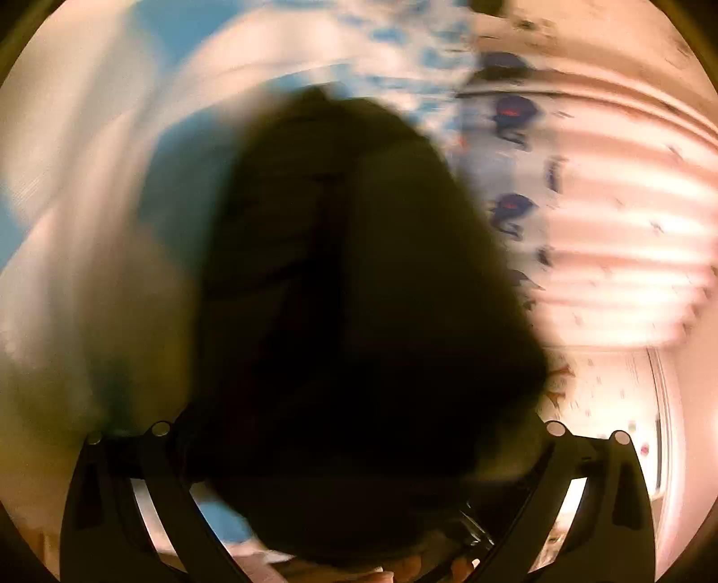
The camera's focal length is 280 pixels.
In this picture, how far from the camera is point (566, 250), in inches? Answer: 42.9 inches
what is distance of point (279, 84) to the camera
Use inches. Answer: 5.0 inches
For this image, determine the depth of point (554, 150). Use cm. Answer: 79.3 centimetres
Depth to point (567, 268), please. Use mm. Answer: 1141 millimetres
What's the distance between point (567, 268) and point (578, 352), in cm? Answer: 101.1 centimetres
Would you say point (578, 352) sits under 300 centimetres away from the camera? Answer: Yes
